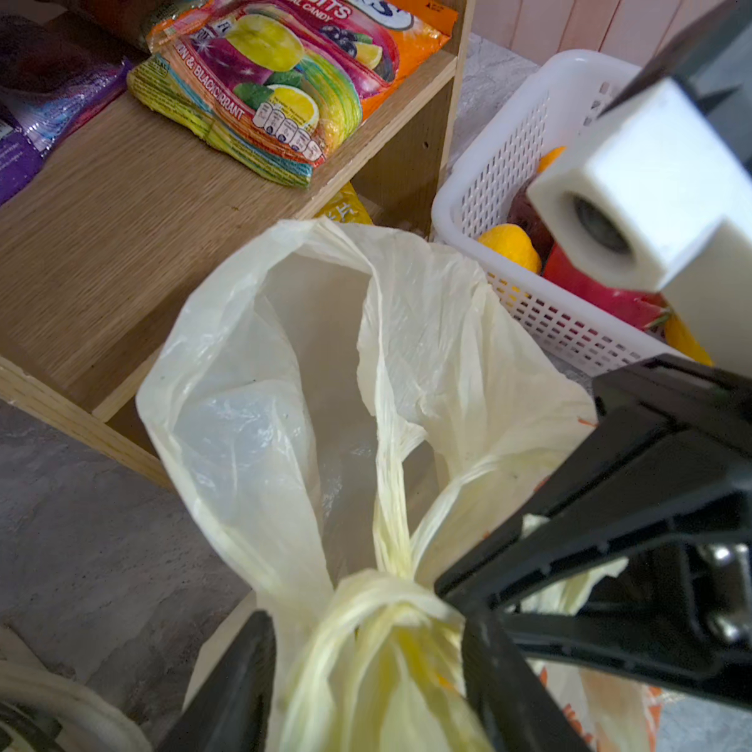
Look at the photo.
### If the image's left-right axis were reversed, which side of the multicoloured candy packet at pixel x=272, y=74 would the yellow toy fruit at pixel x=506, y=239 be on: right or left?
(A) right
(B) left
B

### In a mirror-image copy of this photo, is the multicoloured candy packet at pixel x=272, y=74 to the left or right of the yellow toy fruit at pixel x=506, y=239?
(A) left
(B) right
B

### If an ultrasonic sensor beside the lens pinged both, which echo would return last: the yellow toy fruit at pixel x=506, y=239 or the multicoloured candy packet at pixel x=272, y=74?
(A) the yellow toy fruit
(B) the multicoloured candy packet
A

